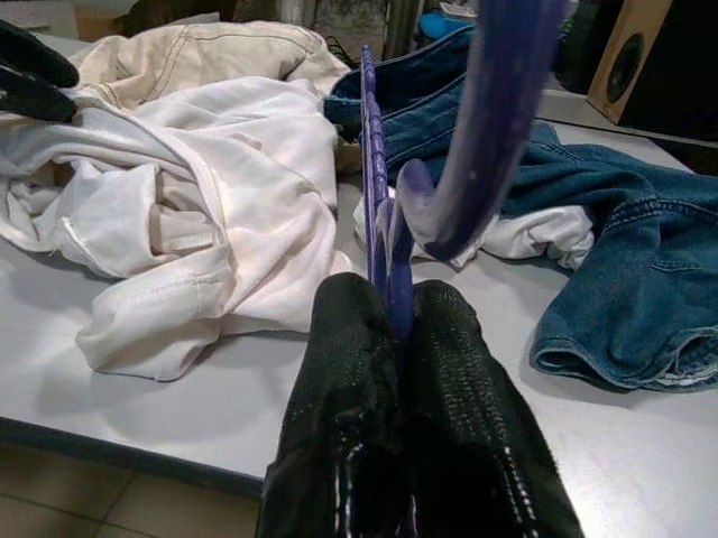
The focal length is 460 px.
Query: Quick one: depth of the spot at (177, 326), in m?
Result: 0.201 meters
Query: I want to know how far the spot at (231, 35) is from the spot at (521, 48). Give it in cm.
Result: 48.1 centimeters
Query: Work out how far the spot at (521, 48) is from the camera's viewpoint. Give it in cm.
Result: 4.4 centimeters
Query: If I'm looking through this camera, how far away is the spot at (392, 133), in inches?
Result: 12.8 inches
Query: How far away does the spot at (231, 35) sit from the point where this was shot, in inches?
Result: 17.7 inches
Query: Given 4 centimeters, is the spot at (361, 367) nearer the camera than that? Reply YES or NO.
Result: NO
